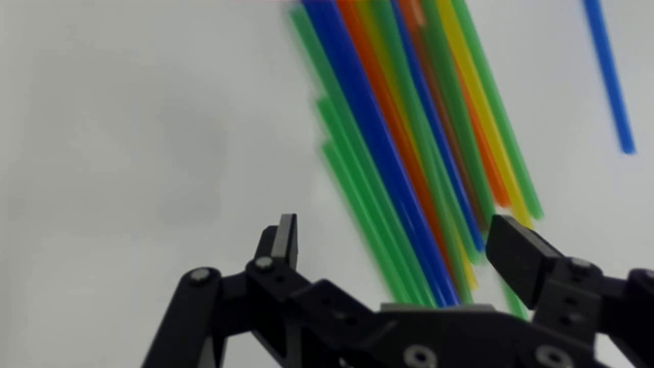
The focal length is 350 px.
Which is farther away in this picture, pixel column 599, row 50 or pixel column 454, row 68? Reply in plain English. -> As for pixel column 599, row 50 and pixel column 454, row 68, the farther away is pixel column 599, row 50.
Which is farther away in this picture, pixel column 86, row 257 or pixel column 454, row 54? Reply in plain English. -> As for pixel column 86, row 257 and pixel column 454, row 54, the farther away is pixel column 454, row 54.
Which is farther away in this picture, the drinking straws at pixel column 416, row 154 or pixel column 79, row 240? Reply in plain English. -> As for the drinking straws at pixel column 416, row 154 and pixel column 79, row 240, the farther away is the drinking straws at pixel column 416, row 154.
